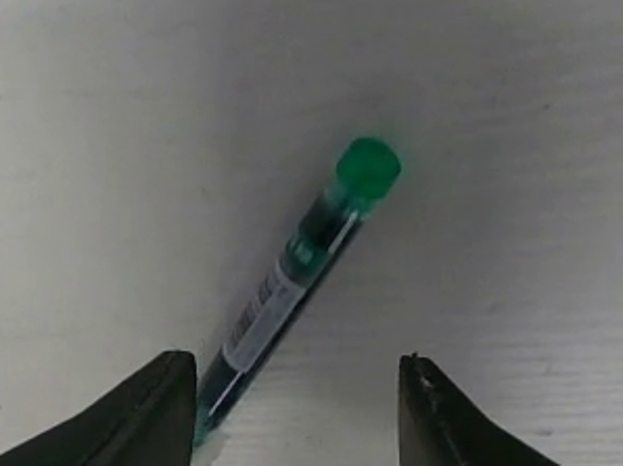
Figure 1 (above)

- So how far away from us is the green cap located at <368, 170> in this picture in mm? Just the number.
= 136
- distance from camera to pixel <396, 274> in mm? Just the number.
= 157
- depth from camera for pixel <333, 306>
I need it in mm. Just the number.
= 165
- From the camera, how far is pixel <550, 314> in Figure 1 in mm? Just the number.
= 157
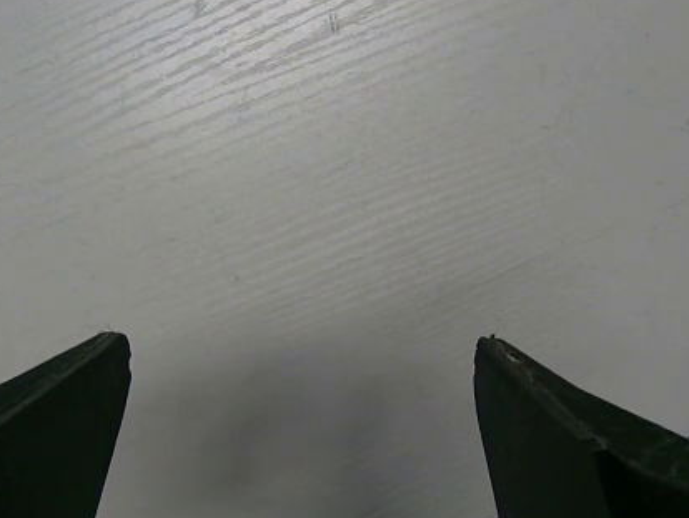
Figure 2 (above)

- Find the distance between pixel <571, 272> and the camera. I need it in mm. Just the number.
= 254
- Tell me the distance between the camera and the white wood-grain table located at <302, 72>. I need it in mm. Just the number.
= 238
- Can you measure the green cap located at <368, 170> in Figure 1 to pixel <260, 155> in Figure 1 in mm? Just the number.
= 20
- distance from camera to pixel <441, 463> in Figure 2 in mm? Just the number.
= 260
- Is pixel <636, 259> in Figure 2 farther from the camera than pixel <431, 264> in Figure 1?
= yes
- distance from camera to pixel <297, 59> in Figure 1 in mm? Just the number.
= 128
